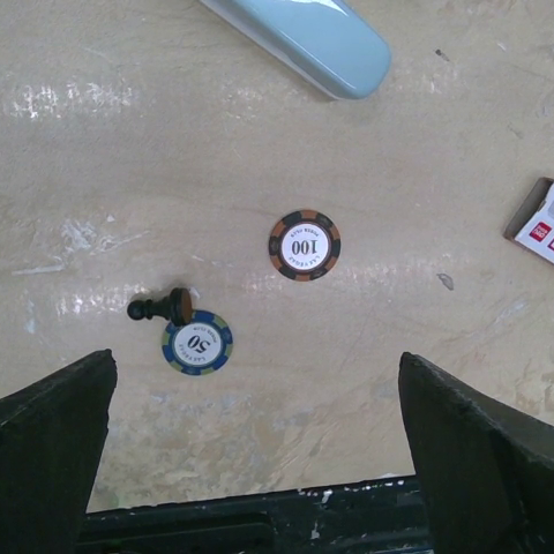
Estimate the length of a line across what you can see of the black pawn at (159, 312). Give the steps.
Physical span ≈ 3.3 cm
Edge pixels: (134, 320), (192, 303)
Span in pixels = √((192 − 134)² + (320 − 303)²) = 60 px
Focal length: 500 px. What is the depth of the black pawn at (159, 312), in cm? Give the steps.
Depth = focal length × physical span ÷ span in pixels = 500 × 3.3 ÷ 60 = 27.5 cm
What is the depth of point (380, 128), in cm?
26.0
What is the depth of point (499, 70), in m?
0.26
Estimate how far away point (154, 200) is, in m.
0.26
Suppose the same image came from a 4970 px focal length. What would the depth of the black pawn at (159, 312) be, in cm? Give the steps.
Depth = focal length × physical span ÷ span in pixels = 4970 × 3.3 ÷ 60 = 273.4 cm
